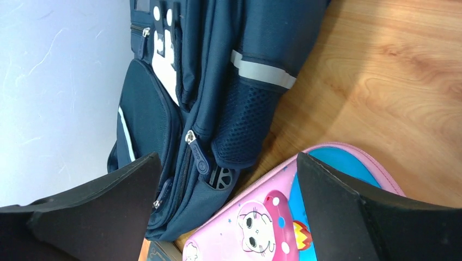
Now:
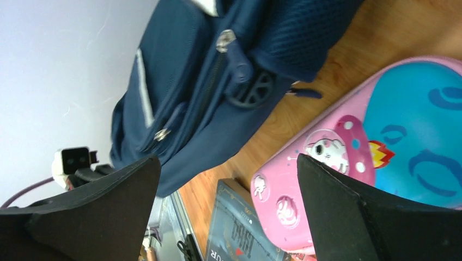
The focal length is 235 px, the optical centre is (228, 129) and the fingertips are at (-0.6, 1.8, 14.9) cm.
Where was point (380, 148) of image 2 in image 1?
[302, 230]
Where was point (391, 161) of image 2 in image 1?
[312, 245]
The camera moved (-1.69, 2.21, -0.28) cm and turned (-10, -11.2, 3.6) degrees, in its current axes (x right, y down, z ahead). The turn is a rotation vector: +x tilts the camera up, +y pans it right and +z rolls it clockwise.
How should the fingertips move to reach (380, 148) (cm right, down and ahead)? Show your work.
Same point in image 1: (302, 230)
Lens distortion: small
With the camera's turn undone = (302, 230) rotated by (10, 11.2, -3.6) degrees = (356, 184)
Shift in y = 184 - 148 = 36 px
Pixels from centre = 184 - 129 = 55 px
Depth = (focal length * move down - pixels from centre * move ahead) / shift = (235 * 2.21 - 55 * (-0.28)) / 36 = (519.35 - (-15.4)) / 36 = 534.75 / 36 = 14.9 cm
Right of the camera = (x - centre x) * depth / focal length = (380 - 228) * 14.9 / 235 = 9.6 cm
Down from the camera = (y - centre y) * depth / focal length = (148 - 129) * 14.9 / 235 = 1.2 cm
From the fingertips = (right, down, depth) - fingertips = (9.6, 1.2, 14.9) - (-0.6, 1.8, 14.9) = (10.2, -0.6, 0.0) cm
Between the fingers? no
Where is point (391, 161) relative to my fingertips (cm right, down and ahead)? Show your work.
Same point in image 1: (312, 245)
Lens distortion: small
With the camera's turn undone = (312, 245) rotated by (10, 11.2, -3.6) degrees = (367, 199)
Shift in y = 199 - 161 = 38 px
Pixels from centre = 199 - 129 = 70 px
Depth = (focal length * move down - pixels from centre * move ahead) / shift = (235 * 2.21 - 70 * (-0.28)) / 38 = (519.35 - (-19.6)) / 38 = 538.95 / 38 = 14.2 cm
Right of the camera ~ 10.0 cm
Down from the camera ~ 2.0 cm
From the fingertips = (right, down, depth) - fingertips = (10.0, 2.0, 14.2) - (-0.6, 1.8, 14.9) = (10.6, 0.2, -0.7) cm
Between the fingers? no
